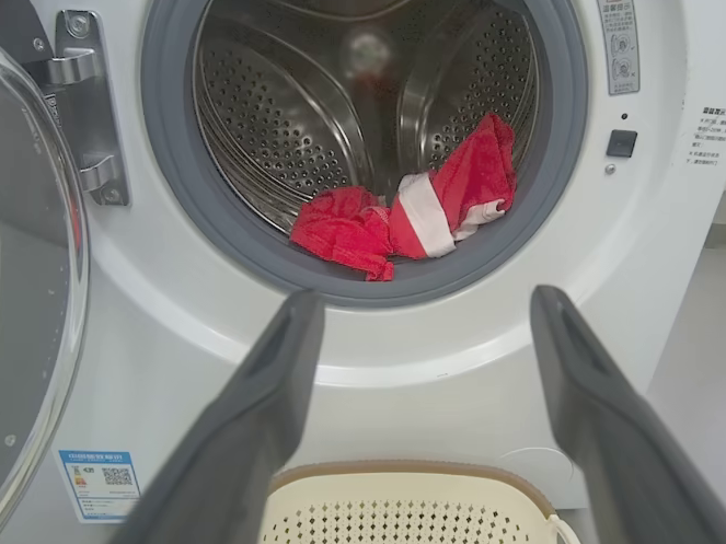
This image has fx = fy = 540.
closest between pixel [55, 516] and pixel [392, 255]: pixel [392, 255]
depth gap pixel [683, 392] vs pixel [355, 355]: 34.7 centimeters
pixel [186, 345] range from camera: 50.4 centimeters
